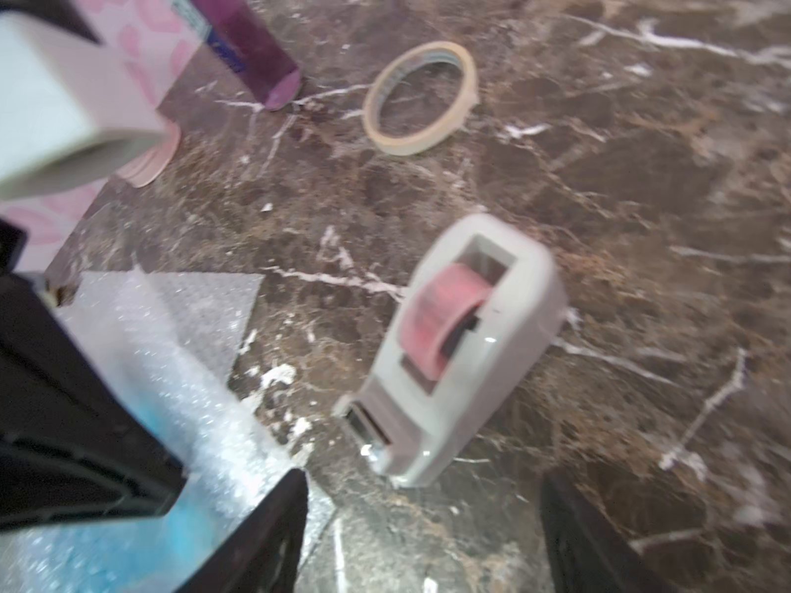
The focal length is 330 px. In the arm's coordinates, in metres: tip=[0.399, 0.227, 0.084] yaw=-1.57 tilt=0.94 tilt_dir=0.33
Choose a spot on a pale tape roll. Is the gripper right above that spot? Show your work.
Pale tape roll: at (435, 52)
Spot straight below the gripper: (486, 472)
Gap right in the picture ≈ -0.017 m
Gap up in the picture ≈ 0.278 m
Picture right, in the arm's axes = (cos(yaw), sin(yaw)) = (cos(-1.57), sin(-1.57)) = (0.001, -1.000)
Picture up, in the arm's axes = (-sin(yaw), cos(yaw)) = (1.000, 0.001)
Move = gap right × picture right + gap up × picture up = -0.017 × (0.001, -1.000) + 0.278 × (1.000, 0.001) = (0.278, 0.017) m
Goal = tip + move = (0.399, 0.227) + (0.278, 0.017) = (0.677, 0.244) m
Distance to move = √(0.278² + 0.017²) = 0.279 m
Lined up (within 0.02 m)? 0.279 ≥ 0.02, so no
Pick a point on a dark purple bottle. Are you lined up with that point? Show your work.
Dark purple bottle: at (227, 25)
Spot straight below the gripper: (486, 472)
Gap right in the picture ≈ -0.176 m
Gap up in the picture ≈ 0.312 m
Picture right, in the arm's axes = (cos(yaw), sin(yaw)) = (cos(-1.57), sin(-1.57)) = (0.001, -1.000)
Picture up, in the arm's axes = (-sin(yaw), cos(yaw)) = (1.000, 0.001)
Move = gap right × picture right + gap up × picture up = -0.176 × (0.001, -1.000) + 0.312 × (1.000, 0.001) = (0.312, 0.176) m
Goal = tip + move = (0.399, 0.227) + (0.312, 0.176) = (0.711, 0.403) m
Distance to move = √(0.312² + 0.176²) = 0.358 m
Lined up (within 0.02 m)? 0.358 ≥ 0.02, so no
